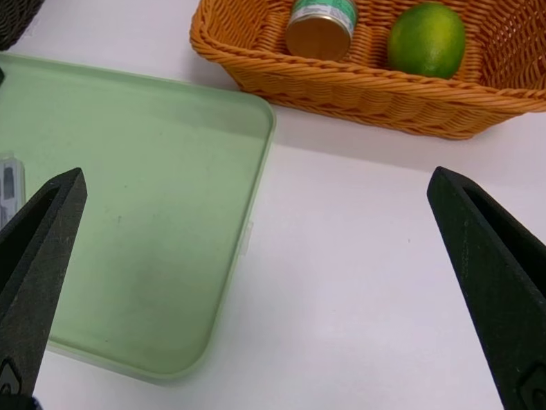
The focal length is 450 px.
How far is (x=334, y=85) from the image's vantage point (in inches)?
15.12

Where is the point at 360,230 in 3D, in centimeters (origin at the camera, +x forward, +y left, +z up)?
(38.7, -7.1, -2.1)

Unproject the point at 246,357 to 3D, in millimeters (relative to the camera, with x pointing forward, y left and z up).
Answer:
(325, 20, -110)

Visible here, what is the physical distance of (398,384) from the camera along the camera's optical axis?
32.3 centimetres

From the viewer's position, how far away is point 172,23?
1.695ft

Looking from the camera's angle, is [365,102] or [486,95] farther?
[365,102]

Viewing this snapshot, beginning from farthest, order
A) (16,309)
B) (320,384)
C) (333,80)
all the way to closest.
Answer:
1. (333,80)
2. (320,384)
3. (16,309)

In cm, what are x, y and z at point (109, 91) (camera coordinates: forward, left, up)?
(45.5, 17.1, 12.0)

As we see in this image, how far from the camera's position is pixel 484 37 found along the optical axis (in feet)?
1.561

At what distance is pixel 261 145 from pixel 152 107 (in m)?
0.121

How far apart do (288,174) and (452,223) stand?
0.957 ft

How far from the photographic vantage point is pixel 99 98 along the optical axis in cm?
44.9

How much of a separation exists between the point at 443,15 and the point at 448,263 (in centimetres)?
21.4

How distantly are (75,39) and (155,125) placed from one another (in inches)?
6.70

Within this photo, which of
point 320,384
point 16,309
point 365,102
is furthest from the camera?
point 365,102

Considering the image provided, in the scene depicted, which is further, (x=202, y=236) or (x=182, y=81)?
(x=182, y=81)

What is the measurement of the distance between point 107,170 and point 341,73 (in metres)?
0.220

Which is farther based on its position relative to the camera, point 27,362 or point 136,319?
point 136,319

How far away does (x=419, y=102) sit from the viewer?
0.380m

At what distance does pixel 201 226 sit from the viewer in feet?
1.238

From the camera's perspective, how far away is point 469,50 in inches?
18.70

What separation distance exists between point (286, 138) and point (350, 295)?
0.162 meters

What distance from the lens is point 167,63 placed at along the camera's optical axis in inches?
18.87
